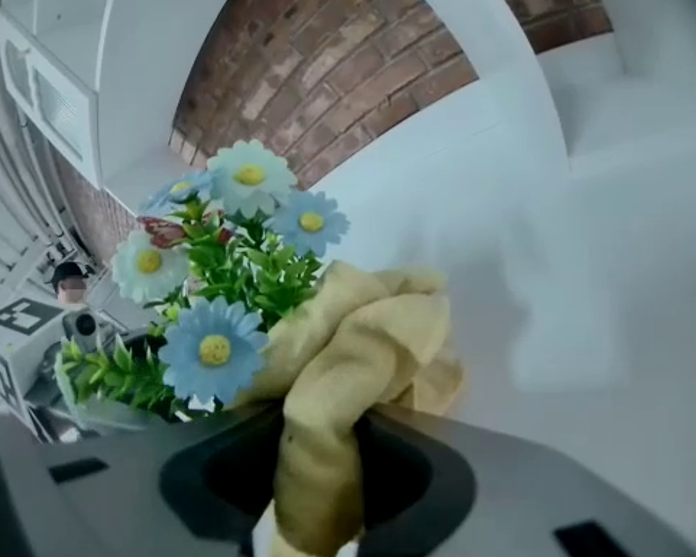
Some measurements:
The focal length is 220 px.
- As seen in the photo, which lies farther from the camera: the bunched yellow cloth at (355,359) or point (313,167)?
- Point (313,167)
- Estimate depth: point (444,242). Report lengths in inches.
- ~9 inches
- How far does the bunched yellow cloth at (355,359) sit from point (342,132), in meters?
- ~0.54 meters
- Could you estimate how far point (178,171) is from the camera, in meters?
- ~0.51 meters
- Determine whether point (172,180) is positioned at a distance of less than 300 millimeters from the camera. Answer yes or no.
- No
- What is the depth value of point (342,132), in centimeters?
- ~48 centimeters
